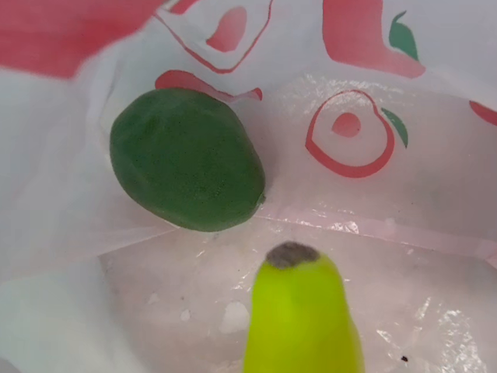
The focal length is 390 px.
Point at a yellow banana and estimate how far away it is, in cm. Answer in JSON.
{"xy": [300, 370], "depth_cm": 7.4}
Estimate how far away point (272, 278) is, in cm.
8.1
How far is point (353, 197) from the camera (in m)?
0.228
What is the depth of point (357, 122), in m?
0.234
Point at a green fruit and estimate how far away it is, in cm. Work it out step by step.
Position in the image: (185, 161)
Edge pixels: (140, 205), (238, 117)
Span in pixels = √((238 − 140)² + (205 − 117)²) = 132 px
True span ≈ 6.7 cm
Depth = focal length × true span / span in pixels = 390 × 6.7 / 132 = 19.8 cm
